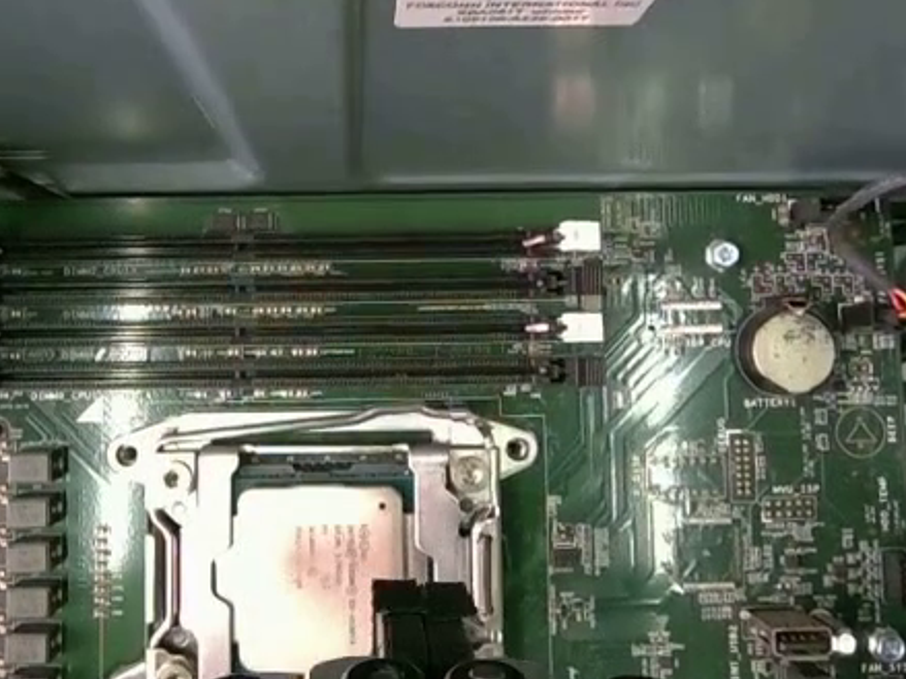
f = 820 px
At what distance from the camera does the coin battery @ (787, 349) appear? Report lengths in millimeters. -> About 194 mm
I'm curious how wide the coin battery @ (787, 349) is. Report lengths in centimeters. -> About 2.3 cm
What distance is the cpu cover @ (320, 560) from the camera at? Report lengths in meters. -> About 0.187 m
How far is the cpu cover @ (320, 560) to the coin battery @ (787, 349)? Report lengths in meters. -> About 0.121 m
